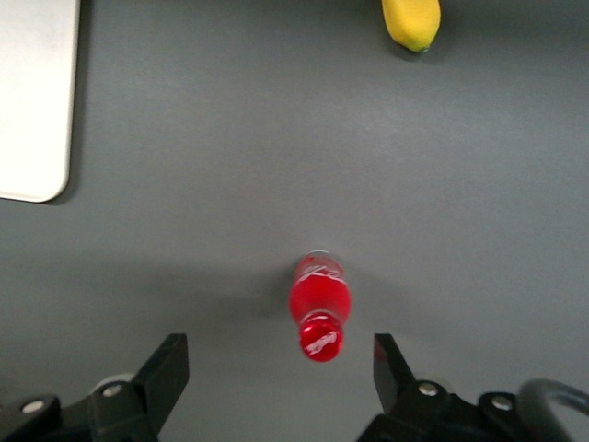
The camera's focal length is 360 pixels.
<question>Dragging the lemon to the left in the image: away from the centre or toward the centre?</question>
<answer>toward the centre</answer>
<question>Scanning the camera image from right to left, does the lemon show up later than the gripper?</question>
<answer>no</answer>
